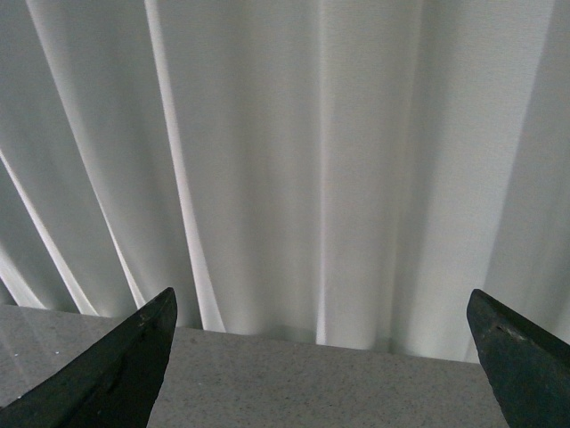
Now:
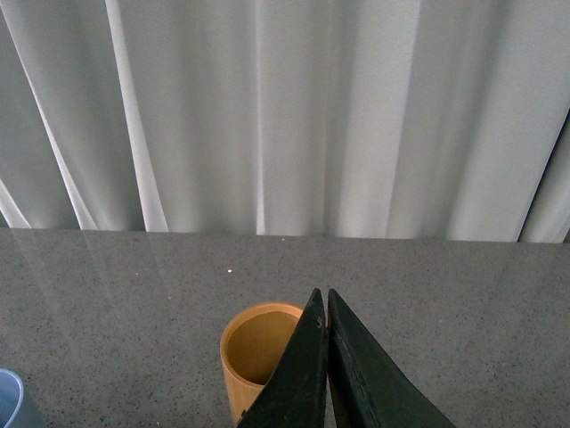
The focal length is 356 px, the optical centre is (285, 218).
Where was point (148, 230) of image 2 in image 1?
[205, 329]
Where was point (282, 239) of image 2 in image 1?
[344, 353]
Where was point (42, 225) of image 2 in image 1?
[108, 315]
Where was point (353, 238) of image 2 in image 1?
[425, 358]
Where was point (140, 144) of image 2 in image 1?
[198, 259]
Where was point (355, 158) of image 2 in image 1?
[431, 280]
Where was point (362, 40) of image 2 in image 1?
[442, 167]
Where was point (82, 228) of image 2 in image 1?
hidden
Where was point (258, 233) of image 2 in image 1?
[318, 341]
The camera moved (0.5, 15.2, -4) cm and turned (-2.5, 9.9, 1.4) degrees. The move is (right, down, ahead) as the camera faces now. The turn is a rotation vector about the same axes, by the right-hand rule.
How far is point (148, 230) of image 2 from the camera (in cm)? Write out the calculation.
In image 1: (205, 329)
Lens distortion: small
Without the rotation = (205, 329) rotated by (2.5, -9.9, -1.4) degrees = (141, 321)
Shift in y = 321 - 230 = 91 px
Pixels from centre = 321 - 218 = 103 px
Depth = (focal length · move down - pixels from centre · move ahead) / shift = (356 · 15.2 - 103 · (-4)) / 91 = (5411.2 - (-412)) / 91 = 5823.2 / 91 = 64.0 cm
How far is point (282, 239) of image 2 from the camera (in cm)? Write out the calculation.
In image 1: (344, 353)
Lens distortion: small
Without the rotation = (344, 353) rotated by (2.5, -9.9, -1.4) degrees = (285, 333)
Shift in y = 333 - 239 = 94 px
Pixels from centre = 333 - 218 = 115 px
Depth = (focal length · move down - pixels from centre · move ahead) / shift = (356 · 15.2 - 115 · (-4)) / 94 = (5411.2 - (-460)) / 94 = 5871.2 / 94 = 62.5 cm
